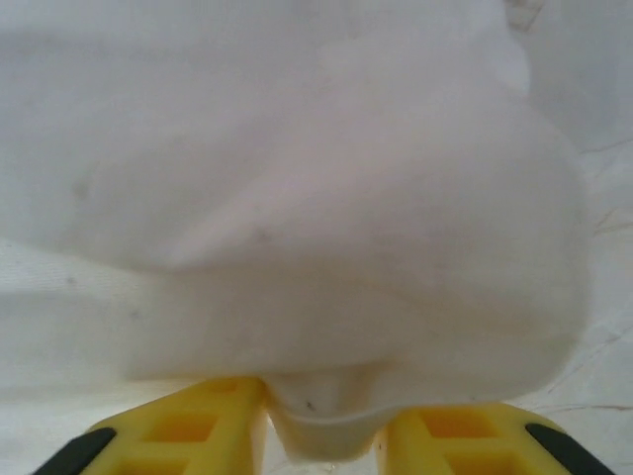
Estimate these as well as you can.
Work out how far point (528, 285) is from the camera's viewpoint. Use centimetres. 8.1 centimetres.
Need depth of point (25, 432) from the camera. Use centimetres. 9.9 centimetres.
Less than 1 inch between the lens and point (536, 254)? No.
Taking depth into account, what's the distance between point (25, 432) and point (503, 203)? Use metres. 0.126 metres.
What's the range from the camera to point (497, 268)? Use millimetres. 77 millimetres.
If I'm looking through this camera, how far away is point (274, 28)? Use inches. 2.5 inches.
